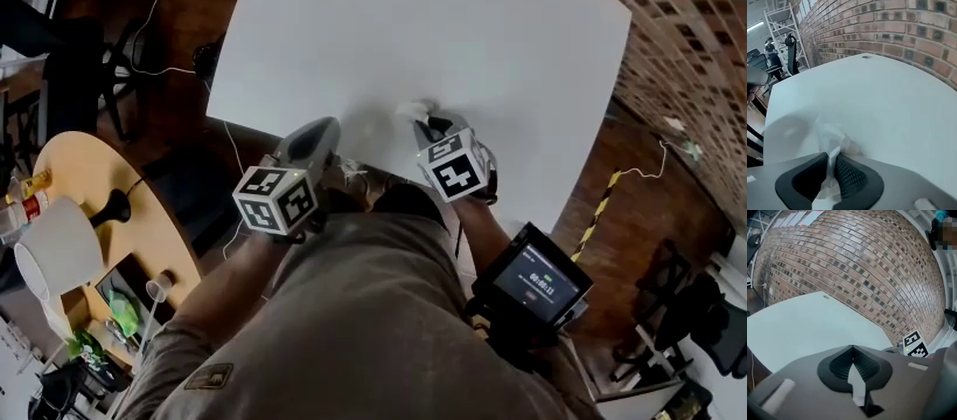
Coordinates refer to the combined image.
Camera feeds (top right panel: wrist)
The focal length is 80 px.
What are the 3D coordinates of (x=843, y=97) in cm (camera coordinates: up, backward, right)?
(1.9, -19.7, -1.9)

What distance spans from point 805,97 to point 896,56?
49.5 cm

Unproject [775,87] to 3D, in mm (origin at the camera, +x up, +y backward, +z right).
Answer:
(83, -260, -322)

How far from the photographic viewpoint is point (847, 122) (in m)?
0.14

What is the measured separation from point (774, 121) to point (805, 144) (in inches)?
4.30

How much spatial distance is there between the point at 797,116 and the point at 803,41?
2.26 metres

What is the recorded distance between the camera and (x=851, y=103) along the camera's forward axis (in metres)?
0.18

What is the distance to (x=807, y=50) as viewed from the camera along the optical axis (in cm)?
158.6

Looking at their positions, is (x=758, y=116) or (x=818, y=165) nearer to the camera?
(x=818, y=165)

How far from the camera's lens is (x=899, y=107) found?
0.17 metres

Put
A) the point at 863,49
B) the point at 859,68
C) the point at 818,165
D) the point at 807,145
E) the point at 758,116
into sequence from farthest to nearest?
the point at 758,116 → the point at 863,49 → the point at 859,68 → the point at 807,145 → the point at 818,165

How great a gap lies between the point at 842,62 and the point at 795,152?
0.42m

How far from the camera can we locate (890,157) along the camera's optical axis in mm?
104

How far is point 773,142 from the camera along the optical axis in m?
0.10

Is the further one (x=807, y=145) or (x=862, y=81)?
(x=862, y=81)

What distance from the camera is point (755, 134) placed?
61.9 centimetres

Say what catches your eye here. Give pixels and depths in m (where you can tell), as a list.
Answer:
- white tissue (831, 137)
- white table (903, 100): 0.191 m

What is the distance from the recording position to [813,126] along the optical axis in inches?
5.33
